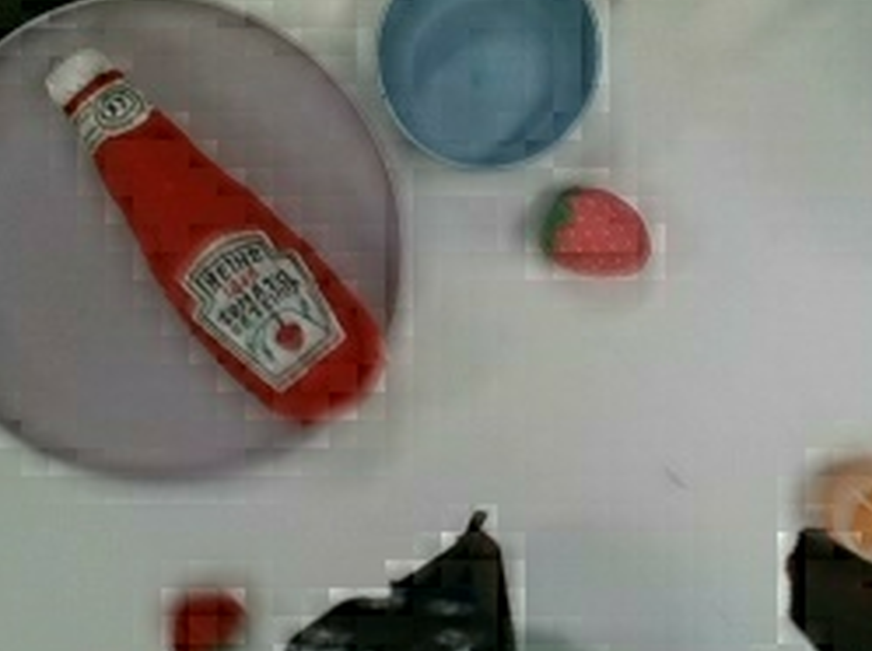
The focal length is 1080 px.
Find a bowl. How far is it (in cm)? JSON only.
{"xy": [488, 61], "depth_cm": 54.7}
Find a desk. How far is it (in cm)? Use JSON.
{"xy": [737, 411], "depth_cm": 56.1}
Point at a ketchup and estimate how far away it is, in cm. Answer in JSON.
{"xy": [218, 260], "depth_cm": 48.5}
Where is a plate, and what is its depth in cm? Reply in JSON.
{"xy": [19, 358], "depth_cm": 53.9}
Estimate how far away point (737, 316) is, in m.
0.562
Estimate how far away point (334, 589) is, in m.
0.551
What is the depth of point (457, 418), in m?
0.555
